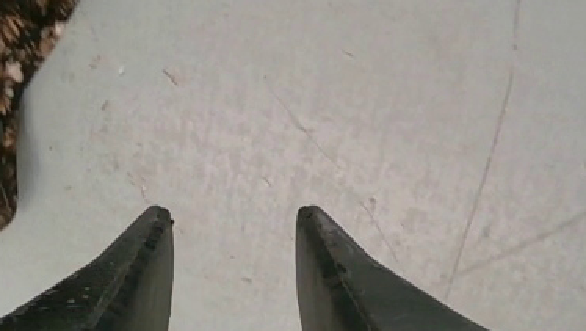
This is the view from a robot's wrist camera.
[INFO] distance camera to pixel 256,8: 23.2 centimetres
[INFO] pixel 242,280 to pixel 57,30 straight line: 12.8 centimetres
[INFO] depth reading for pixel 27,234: 32.9 centimetres
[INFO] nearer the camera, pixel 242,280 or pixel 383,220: Pixel 383,220
